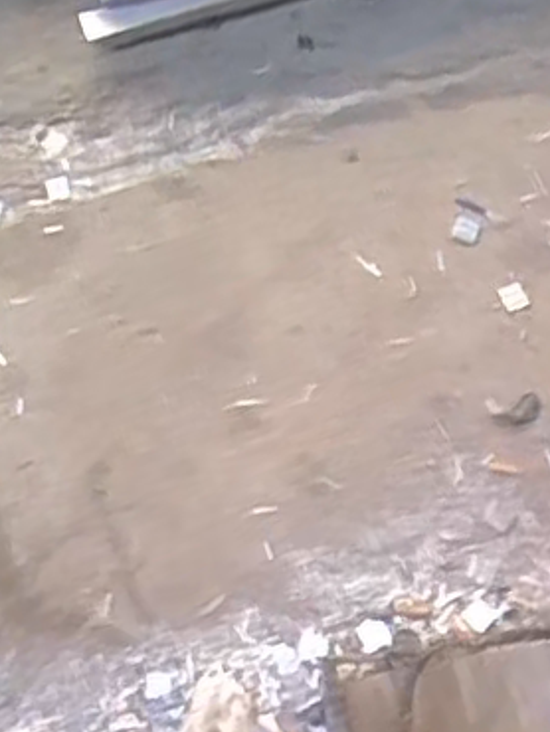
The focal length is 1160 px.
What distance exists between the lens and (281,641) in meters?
1.159

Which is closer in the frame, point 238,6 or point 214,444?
point 214,444

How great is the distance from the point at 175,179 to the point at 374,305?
10.74 inches

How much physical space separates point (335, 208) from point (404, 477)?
1.006 ft

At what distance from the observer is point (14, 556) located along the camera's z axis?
3.881 feet

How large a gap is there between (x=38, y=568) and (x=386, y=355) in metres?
0.427

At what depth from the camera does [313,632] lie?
116.2 centimetres

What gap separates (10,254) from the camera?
1.281 m

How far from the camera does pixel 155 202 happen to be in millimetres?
1305

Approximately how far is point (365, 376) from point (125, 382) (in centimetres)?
25.6

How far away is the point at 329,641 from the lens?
1158 millimetres

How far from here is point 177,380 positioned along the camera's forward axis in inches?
48.90

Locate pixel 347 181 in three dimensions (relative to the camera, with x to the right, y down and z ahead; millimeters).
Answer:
(81, -209, 1304)

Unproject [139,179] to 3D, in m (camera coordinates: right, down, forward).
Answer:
(-0.156, -0.216, 1.319)

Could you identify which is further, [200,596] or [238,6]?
[238,6]

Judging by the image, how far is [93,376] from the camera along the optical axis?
1240mm

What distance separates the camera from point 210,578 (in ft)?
3.872

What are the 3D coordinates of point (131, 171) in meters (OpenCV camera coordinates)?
(-0.166, -0.225, 1.321)

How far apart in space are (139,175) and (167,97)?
0.107m

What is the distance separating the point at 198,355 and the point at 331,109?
33.8 centimetres

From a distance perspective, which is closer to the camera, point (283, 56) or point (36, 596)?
point (36, 596)
